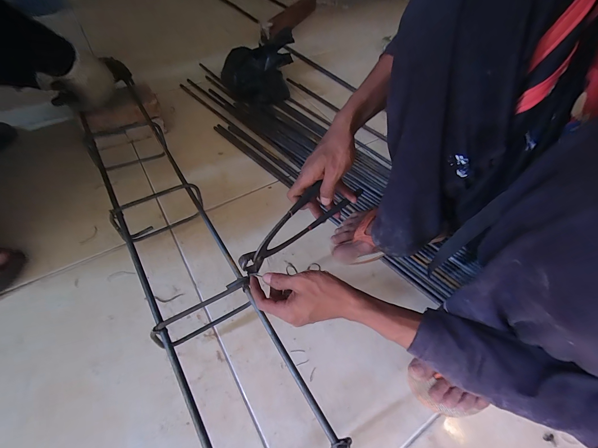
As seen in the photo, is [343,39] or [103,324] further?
[343,39]

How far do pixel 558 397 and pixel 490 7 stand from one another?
0.294 meters

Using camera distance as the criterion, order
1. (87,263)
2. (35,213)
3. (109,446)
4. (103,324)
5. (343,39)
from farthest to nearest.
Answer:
1. (343,39)
2. (35,213)
3. (87,263)
4. (103,324)
5. (109,446)

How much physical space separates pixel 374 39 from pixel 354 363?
1.357m

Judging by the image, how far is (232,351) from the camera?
1.323ft

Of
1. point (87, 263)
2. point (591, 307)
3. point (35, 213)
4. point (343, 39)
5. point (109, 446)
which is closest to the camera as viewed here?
point (591, 307)

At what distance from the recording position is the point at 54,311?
41.3cm

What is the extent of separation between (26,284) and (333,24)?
1351 mm

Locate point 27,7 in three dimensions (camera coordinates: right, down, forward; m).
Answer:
(-0.741, -0.592, 0.735)

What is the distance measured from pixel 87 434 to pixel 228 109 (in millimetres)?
691

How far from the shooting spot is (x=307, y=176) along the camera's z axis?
36.7 cm

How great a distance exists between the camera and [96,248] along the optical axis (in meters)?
0.478

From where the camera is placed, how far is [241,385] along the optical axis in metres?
0.375

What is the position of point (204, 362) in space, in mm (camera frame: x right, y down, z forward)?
(-139, 203, 394)

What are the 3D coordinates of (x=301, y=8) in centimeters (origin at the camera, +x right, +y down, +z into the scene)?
(1.0, -90.5, 113.2)

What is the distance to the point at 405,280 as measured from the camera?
0.489 metres

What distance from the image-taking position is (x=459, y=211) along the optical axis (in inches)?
14.62

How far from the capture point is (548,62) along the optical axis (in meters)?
0.180

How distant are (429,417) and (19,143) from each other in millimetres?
935

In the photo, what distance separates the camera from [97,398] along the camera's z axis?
362 millimetres

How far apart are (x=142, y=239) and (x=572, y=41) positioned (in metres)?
0.554

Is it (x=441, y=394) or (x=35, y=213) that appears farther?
(x=35, y=213)

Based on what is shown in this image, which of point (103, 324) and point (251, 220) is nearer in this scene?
point (103, 324)
